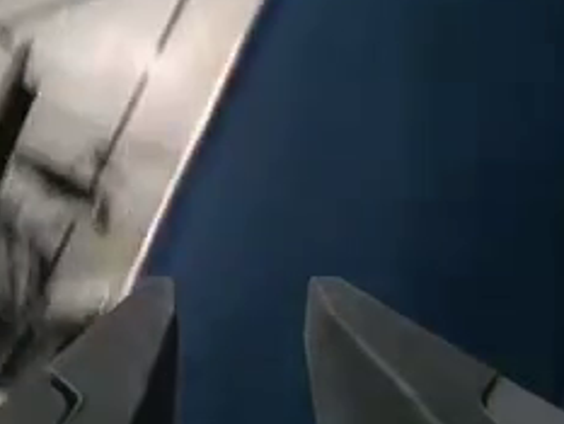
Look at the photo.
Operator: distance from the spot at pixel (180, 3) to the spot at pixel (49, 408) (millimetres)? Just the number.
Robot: 3528
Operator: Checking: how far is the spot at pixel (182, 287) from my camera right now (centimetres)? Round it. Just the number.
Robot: 34
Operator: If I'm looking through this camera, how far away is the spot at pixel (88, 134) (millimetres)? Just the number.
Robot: 3417
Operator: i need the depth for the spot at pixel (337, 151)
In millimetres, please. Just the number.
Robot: 388
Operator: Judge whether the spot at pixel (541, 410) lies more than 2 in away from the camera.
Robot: Yes.
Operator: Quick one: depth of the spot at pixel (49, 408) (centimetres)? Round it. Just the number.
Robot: 7
